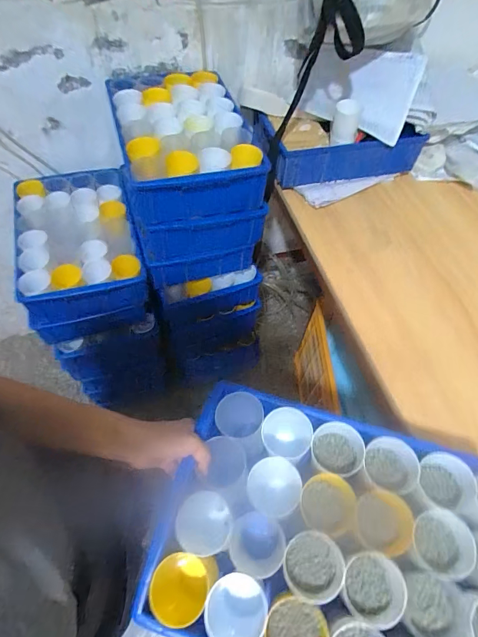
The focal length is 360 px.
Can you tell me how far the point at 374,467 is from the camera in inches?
18.48

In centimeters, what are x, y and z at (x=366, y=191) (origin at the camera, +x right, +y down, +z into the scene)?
(32.9, -32.8, 93.3)

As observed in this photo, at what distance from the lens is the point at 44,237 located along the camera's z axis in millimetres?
810

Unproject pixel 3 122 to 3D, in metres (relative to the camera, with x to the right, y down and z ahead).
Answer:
(-0.530, -0.441, 0.814)

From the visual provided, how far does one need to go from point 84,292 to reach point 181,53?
22.82 inches

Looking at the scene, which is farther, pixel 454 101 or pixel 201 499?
pixel 454 101

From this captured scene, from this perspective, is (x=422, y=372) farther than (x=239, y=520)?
Yes

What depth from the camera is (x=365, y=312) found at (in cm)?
81.6

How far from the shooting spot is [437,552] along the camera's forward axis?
0.42 meters

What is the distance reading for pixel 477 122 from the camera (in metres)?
0.94

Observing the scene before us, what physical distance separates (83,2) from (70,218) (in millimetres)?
417

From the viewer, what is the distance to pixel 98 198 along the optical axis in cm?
88.3

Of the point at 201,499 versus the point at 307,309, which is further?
the point at 307,309

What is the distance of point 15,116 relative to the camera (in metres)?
0.82

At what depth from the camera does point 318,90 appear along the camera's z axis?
0.89 meters

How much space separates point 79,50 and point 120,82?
0.09 meters

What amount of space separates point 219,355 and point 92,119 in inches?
29.27

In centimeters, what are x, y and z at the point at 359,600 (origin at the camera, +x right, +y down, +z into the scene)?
(13.2, 30.9, 39.5)

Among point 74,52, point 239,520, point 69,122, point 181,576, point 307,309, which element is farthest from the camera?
point 307,309

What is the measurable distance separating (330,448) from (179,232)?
0.51 metres

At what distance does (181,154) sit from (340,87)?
20.91 inches

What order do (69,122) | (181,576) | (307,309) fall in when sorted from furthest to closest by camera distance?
(307,309)
(69,122)
(181,576)

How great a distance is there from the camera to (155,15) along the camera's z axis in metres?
0.74
